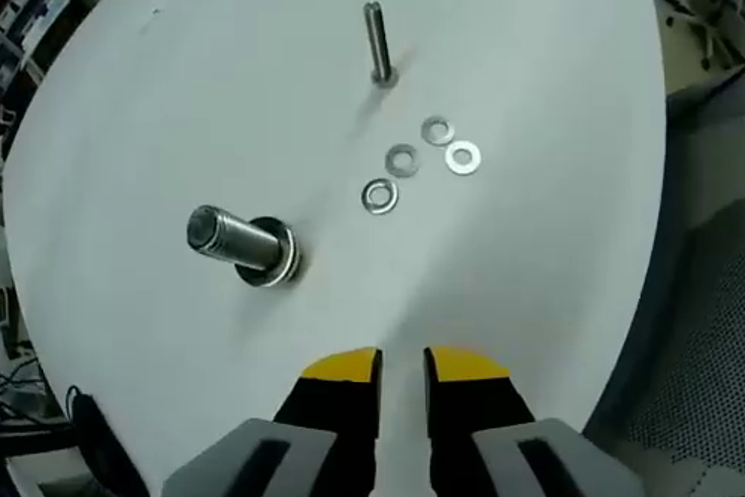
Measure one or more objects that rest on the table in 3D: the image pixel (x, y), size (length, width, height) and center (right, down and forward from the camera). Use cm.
1. large metal bolt: [263, 251]; [3.5, 2.8, 6.9]; [-5.5, 0.1, 14.0] cm
2. large metal bolt: [384, 73]; [1.4, 1.0, 6.1]; [0.2, -11.1, 15.2] cm

